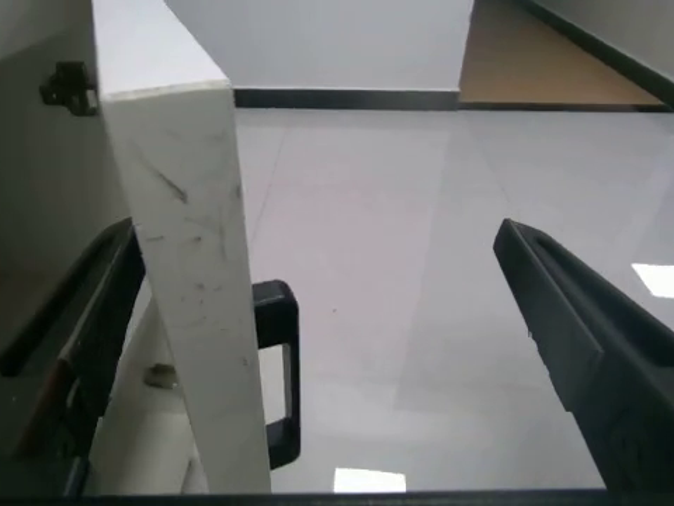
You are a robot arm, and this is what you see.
**What's the camera's distance to the spot at pixel 346,80? Roughly is fine.**
143 centimeters

**In terms of distance from the camera, does the spot at pixel 346,79 exceed the spot at pixel 20,413?**
yep

**How far does the spot at pixel 38,429 lie from the point of view of this shot? Roughly is fine.**
6 centimeters

**Of the spot at pixel 534,291 and the spot at pixel 275,44, which one is farther from the camera?**
the spot at pixel 275,44

**If you measured straight from the spot at pixel 275,44 to the spot at pixel 38,429 with a ruler, what would you get? Roughly is fine.**
146 centimeters

**For the log: distance between the spot at pixel 346,80 and the spot at pixel 20,413? Roughly is fine.**
148 centimeters

